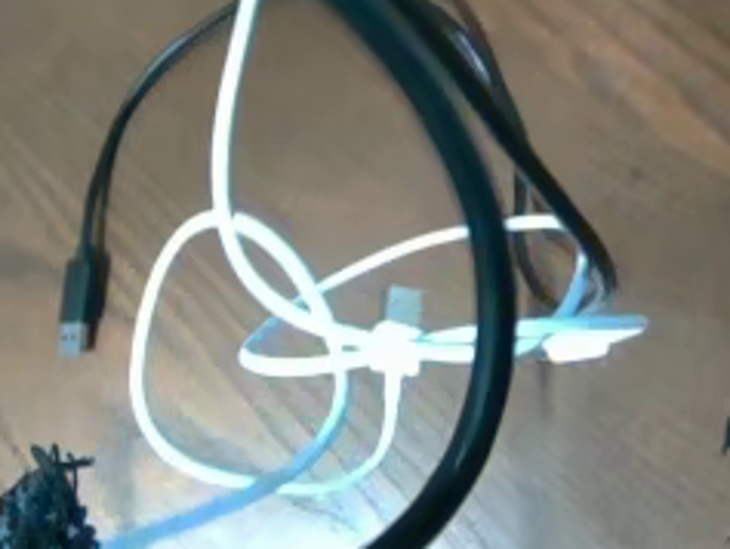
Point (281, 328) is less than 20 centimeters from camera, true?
nope
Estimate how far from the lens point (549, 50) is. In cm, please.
I'd say 38.8 centimeters.
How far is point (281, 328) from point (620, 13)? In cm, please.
I get 18.1 centimeters.
